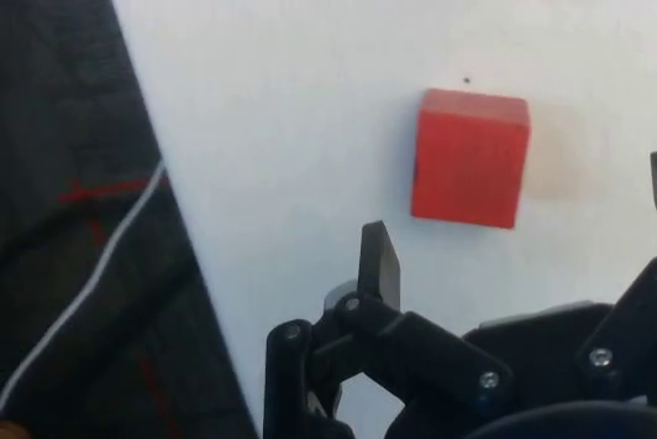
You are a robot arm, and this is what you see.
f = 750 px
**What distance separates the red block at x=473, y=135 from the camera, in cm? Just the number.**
32.6

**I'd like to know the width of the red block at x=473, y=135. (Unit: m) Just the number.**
0.047

